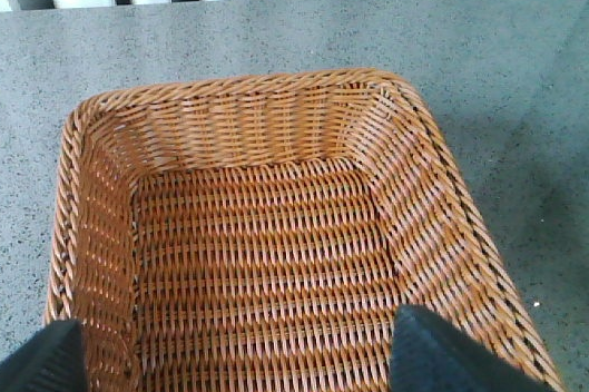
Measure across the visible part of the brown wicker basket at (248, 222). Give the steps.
Physical size: about 24.2 cm
Edge pixels: (46, 309), (506, 273)
Apparent size = sqrt((506 - 46)^2 + (309 - 273)^2) = 461 px
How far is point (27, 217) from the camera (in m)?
0.40
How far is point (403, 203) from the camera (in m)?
0.36
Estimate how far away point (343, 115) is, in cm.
40.3
